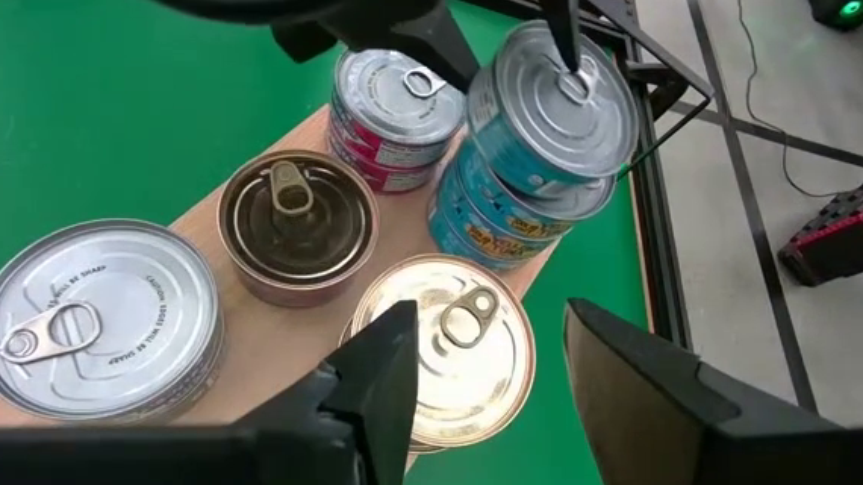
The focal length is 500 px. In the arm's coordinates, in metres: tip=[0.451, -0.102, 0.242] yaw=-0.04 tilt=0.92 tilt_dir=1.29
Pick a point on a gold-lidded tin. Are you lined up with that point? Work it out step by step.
Gold-lidded tin: at (295, 209)
Where the gripper would land if lowered straight down: (333, 458)
Error right in the picture: about -0.047 m
Error up in the picture: about 0.106 m
Picture right, in the arm's axes = (cos(yaw), sin(yaw)) = (cos(-0.04), sin(-0.04)) = (0.999, -0.040)
Picture up, in the arm's axes = (-sin(yaw), cos(yaw)) = (0.040, 0.999)
Move = error right * picture right + error up * picture up = -0.047 * (0.999, -0.040) + 0.106 * (0.040, 0.999) = (-0.043, 0.108) m
Target = tip + move = (0.451, -0.102) + (-0.043, 0.108) = (0.408, 0.006) m
Length of the move = sqrt((-0.043)^2 + 0.108^2) = 0.116 m
Lined up (within 0.02 m)? 0.116 >= 0.02, so no
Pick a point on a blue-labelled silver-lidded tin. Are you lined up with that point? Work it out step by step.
Blue-labelled silver-lidded tin: at (551, 115)
Where the gripper would land if lowered straight down: (333, 458)
Error right in the picture: about 0.063 m
Error up in the picture: about 0.133 m
Picture right, in the arm's axes = (cos(yaw), sin(yaw)) = (cos(-0.04), sin(-0.04)) = (0.999, -0.040)
Picture up, in the arm's axes = (-sin(yaw), cos(yaw)) = (0.040, 0.999)
Move = error right * picture right + error up * picture up = 0.063 * (0.999, -0.040) + 0.133 * (0.040, 0.999) = (0.068, 0.130) m
Target = tip + move = (0.451, -0.102) + (0.068, 0.130) = (0.519, 0.028) m
Length of the move = sqrt(0.068^2 + 0.130^2) = 0.147 m
Lined up (within 0.02 m)? 0.147 >= 0.02, so no
